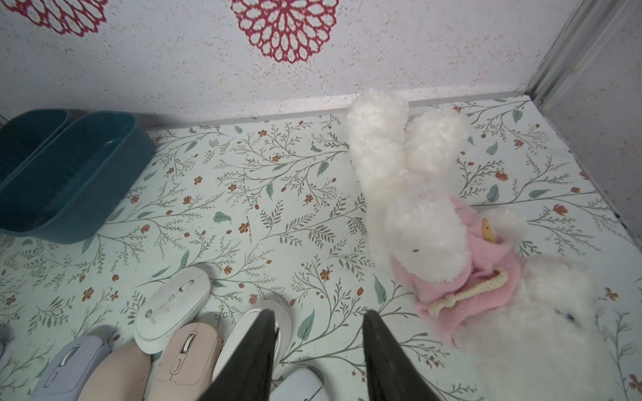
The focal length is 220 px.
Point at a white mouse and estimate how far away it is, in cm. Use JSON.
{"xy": [172, 306], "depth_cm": 26.9}
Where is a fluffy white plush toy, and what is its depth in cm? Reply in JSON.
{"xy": [505, 305], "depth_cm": 16.0}
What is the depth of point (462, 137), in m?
0.293
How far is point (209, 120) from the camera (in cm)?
54.0
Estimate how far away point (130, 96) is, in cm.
50.4
